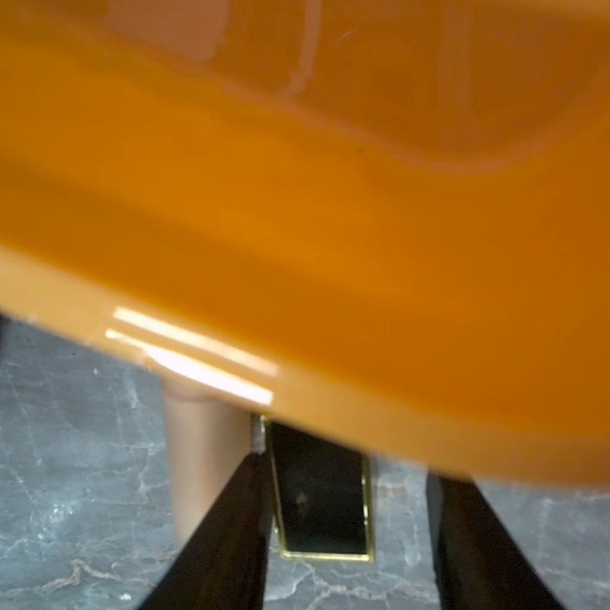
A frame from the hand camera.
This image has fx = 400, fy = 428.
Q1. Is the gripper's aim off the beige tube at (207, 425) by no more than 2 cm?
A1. No

